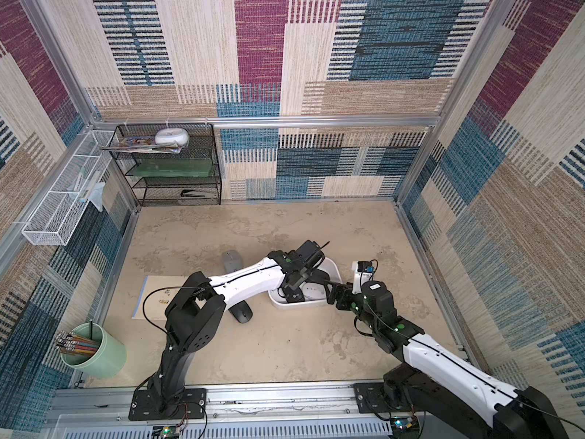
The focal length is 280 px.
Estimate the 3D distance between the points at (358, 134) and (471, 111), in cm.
33.1
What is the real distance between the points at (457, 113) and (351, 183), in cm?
42.6
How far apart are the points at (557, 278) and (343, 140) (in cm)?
70.6
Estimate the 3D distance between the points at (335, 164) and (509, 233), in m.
0.598
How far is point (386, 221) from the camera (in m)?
1.154
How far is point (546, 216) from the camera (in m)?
0.631
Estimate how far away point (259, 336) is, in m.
0.870
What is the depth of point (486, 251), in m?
0.803
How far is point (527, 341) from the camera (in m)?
0.692
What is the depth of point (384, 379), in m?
0.704
